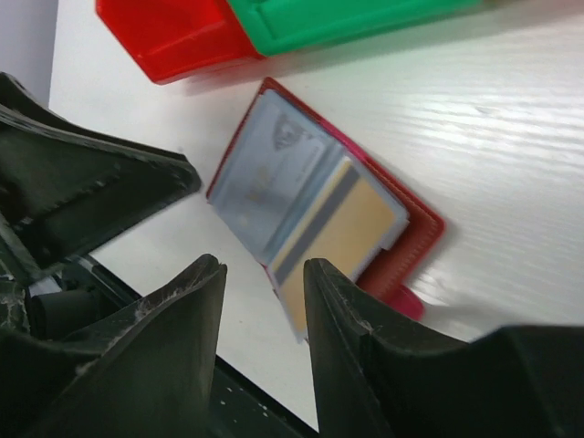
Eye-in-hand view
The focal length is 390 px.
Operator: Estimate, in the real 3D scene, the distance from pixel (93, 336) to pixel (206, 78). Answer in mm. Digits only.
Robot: 280
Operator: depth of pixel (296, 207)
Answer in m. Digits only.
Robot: 0.249
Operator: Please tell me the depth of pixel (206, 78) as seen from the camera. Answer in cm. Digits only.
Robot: 31.2
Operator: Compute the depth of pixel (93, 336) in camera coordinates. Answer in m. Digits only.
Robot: 0.069
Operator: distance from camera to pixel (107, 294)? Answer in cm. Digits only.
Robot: 41.0
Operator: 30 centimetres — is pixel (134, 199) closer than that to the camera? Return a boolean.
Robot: True
